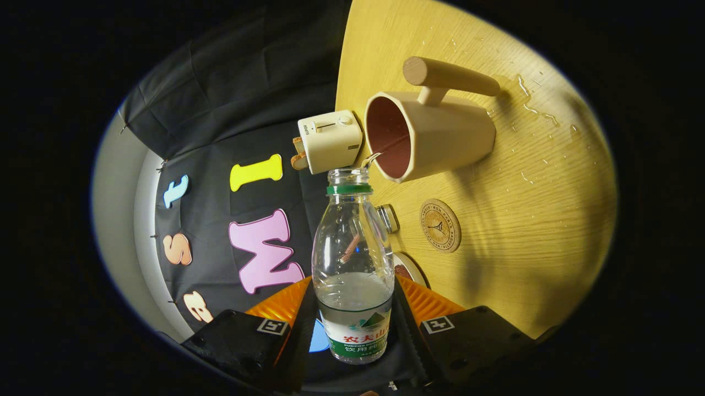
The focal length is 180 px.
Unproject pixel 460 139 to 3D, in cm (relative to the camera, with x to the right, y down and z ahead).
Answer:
(7.5, -5.5, 10.7)

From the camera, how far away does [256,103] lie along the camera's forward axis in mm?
724

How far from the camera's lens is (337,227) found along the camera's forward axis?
106 millimetres

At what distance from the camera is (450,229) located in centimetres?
23.0

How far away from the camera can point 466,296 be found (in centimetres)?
21.3

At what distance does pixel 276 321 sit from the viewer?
0.065 metres

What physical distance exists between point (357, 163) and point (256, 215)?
1.589 ft

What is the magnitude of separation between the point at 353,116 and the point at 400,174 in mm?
369

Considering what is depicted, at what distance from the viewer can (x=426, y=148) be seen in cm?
10.4

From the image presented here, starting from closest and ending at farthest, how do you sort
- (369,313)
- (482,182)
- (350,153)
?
(369,313)
(482,182)
(350,153)

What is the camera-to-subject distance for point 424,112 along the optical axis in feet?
0.308

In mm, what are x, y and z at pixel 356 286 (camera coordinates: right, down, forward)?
(-1, 55, 97)

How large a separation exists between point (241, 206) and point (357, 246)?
782mm

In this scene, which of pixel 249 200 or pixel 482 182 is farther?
pixel 249 200

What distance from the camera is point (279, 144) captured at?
82.2 centimetres

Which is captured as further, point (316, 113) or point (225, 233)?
point (316, 113)

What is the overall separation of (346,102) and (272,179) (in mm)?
493
